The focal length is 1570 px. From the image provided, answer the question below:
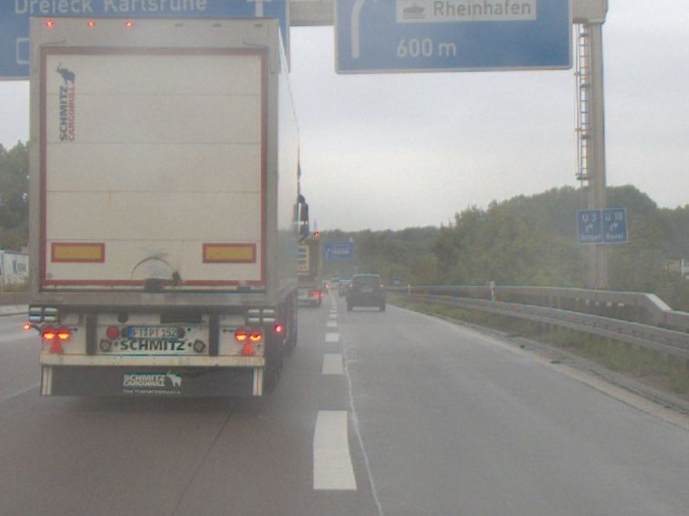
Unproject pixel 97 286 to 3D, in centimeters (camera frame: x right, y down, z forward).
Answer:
(-241, 26, 1530)

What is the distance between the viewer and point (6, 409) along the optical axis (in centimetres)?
1506

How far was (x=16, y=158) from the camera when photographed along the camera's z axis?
1527 centimetres

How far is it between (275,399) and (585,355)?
12526 millimetres

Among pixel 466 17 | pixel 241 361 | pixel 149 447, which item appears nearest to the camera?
pixel 149 447

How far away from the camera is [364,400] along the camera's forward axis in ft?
58.9

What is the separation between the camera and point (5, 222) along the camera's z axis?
15198 millimetres

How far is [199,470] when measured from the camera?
1181 cm

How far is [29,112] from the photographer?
603 inches

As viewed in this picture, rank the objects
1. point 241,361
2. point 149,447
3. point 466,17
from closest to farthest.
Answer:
1. point 149,447
2. point 241,361
3. point 466,17

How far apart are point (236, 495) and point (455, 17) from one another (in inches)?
1203

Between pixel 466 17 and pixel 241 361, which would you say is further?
pixel 466 17

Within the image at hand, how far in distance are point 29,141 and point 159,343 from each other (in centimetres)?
229

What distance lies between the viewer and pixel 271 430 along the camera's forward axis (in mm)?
15358

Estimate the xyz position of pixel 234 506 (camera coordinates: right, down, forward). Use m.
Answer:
(-0.70, 1.51, 9.94)

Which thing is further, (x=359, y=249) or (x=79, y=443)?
(x=359, y=249)

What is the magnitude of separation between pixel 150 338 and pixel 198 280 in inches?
28.3

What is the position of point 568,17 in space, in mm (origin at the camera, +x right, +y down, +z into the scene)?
(5658, -5801, 39789)

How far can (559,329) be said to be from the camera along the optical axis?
34.9 meters

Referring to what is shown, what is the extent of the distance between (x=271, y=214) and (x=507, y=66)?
2527 cm

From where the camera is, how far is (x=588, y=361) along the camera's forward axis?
84.6ft

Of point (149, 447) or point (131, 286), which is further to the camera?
point (131, 286)

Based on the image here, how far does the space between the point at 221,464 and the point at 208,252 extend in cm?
363
